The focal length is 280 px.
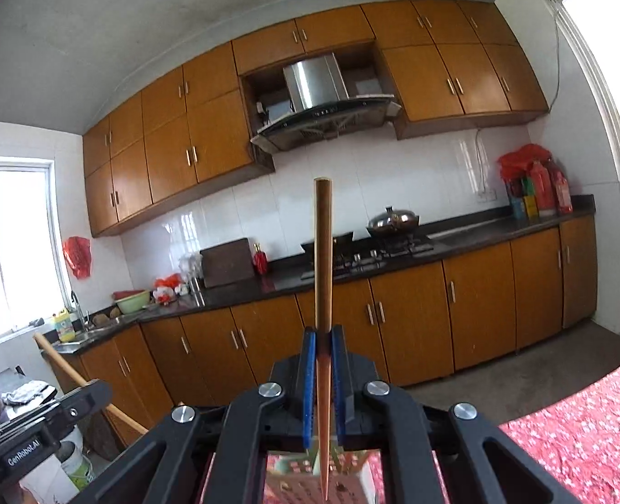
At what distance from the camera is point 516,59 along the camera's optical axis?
3.899 ft

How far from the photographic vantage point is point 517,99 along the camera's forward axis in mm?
1244

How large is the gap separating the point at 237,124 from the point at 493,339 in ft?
6.408

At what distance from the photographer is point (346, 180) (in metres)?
1.858

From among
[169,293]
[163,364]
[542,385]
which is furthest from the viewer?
[169,293]

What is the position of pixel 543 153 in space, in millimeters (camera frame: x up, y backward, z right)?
(707, -1357, 1600)

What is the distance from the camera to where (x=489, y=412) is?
3.185 ft

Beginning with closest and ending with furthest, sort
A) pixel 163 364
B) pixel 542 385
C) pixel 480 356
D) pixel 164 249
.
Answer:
1. pixel 542 385
2. pixel 480 356
3. pixel 163 364
4. pixel 164 249

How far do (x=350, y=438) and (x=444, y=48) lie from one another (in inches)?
78.78

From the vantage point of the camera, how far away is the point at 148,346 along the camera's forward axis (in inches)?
64.37

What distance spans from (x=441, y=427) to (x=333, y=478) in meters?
0.262

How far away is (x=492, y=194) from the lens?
1.692 meters

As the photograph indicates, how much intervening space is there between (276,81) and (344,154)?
0.727 metres

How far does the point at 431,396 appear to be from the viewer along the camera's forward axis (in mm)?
1268

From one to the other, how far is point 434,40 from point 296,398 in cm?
201.3

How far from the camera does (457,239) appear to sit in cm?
145.5

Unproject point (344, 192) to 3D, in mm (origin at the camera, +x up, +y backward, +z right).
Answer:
(405, -1868, 233)

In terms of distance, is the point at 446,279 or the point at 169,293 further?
the point at 169,293

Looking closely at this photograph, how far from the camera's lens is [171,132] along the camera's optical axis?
1631mm

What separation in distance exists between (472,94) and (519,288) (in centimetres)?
117.2

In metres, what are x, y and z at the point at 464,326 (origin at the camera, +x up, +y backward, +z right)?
(-0.387, -1.288, 0.811)

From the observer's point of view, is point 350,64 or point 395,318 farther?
point 350,64
